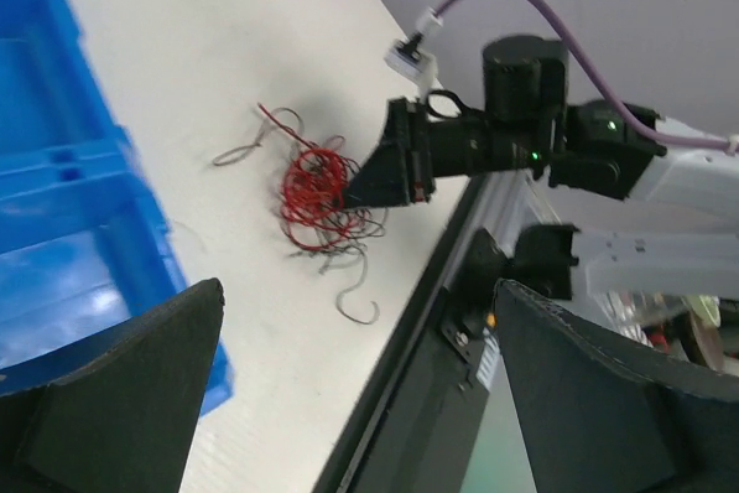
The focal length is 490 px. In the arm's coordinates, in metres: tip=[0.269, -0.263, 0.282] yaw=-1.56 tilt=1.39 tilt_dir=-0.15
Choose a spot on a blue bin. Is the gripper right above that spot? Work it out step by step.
Blue bin: pixel (68, 257)
Going straight down, the gripper lands at: (100, 382)
Error right in the image ≈ -0.039 m
Error up in the image ≈ 0.079 m
Image right, in the arm's axes = (cos(yaw), sin(yaw)) = (cos(-1.56), sin(-1.56)) = (0.011, -1.000)
Image up, in the arm's axes = (-sin(yaw), cos(yaw)) = (1.000, 0.011)
Move = error right × image right + error up × image up = -0.039 × (0.011, -1.000) + 0.079 × (1.000, 0.011) = (0.079, 0.040) m
Target = tip + move = (0.269, -0.263) + (0.079, 0.040) = (0.348, -0.223) m
Length of the move = √(0.079² + 0.040²) = 0.089 m
Lined up (within 0.02 m)? 0.089 ≥ 0.02, so no
